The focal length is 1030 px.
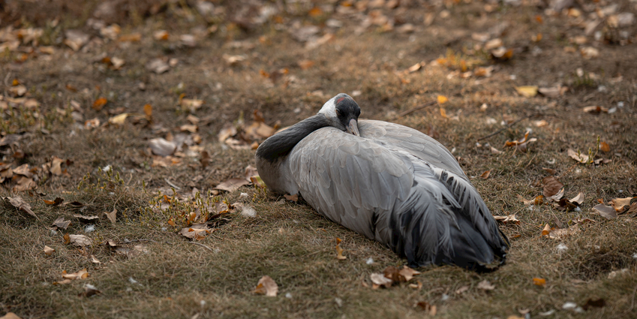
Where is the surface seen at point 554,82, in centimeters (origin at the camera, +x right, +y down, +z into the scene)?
(291, -94, 1268)

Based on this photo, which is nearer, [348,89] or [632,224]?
[632,224]

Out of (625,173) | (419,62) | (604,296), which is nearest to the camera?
(604,296)

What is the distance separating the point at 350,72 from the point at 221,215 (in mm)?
5492

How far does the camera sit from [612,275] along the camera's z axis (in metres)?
6.60

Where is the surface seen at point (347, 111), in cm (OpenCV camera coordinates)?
(27, -44, 934)

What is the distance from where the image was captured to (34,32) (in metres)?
15.2

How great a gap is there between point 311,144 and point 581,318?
3.15 meters

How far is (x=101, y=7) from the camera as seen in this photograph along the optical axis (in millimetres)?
16700

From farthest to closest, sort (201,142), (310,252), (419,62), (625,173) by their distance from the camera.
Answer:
1. (419,62)
2. (201,142)
3. (625,173)
4. (310,252)

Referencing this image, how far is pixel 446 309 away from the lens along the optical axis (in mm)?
6214

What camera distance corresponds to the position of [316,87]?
13.2m

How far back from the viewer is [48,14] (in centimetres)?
1604

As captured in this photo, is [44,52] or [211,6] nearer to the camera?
[44,52]

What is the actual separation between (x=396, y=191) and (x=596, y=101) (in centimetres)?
529

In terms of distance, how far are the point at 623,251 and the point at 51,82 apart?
27.2 feet

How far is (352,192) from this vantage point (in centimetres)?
754

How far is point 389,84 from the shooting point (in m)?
12.8

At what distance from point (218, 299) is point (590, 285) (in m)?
2.33

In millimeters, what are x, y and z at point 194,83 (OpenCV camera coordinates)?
(-1630, -998, 13555)

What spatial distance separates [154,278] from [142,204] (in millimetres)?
2061

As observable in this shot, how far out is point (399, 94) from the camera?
1243cm

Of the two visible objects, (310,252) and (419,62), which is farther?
(419,62)
